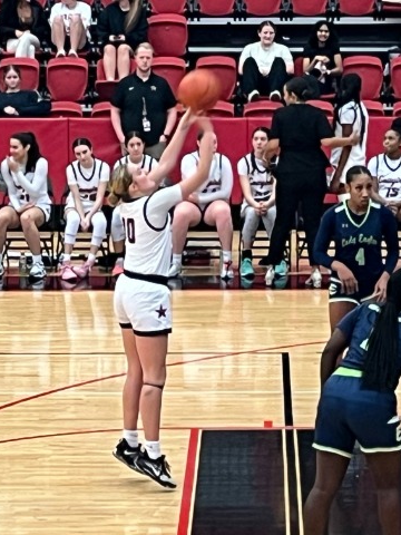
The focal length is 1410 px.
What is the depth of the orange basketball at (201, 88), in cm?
764.5
